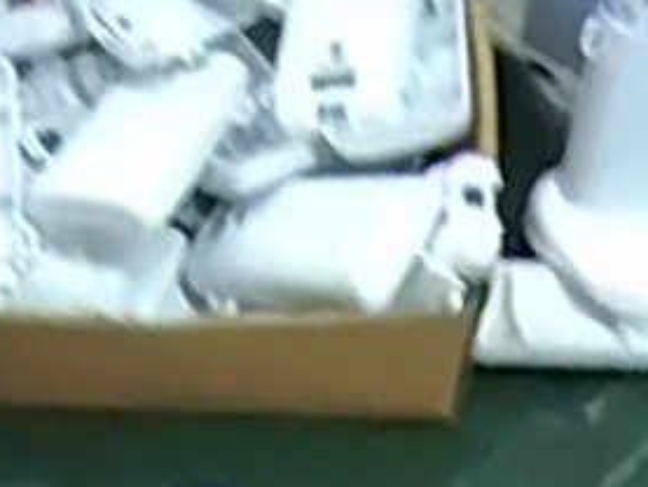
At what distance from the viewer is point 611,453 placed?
19.36 inches

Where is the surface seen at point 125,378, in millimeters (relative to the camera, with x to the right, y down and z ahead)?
(-61, 42, 474)

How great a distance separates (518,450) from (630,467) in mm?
35

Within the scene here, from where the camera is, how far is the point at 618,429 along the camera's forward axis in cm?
49.7

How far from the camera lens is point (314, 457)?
1.580 ft

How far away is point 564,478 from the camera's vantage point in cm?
48.5

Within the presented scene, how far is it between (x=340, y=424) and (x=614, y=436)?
0.086 m

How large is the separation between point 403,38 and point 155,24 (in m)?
0.086

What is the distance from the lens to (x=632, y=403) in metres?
0.503

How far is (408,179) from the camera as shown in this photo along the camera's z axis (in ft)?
1.516

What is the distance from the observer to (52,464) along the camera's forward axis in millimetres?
481

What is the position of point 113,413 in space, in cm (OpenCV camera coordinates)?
(-6.6, 5.3, 48.3)

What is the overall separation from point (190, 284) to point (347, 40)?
0.298ft

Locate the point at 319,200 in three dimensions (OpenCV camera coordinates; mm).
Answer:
(-2, -13, 478)

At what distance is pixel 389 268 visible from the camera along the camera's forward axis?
0.443 m

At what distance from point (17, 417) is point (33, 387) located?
15 millimetres

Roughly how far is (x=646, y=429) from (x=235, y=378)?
13.2 cm

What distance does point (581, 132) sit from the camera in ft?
1.675
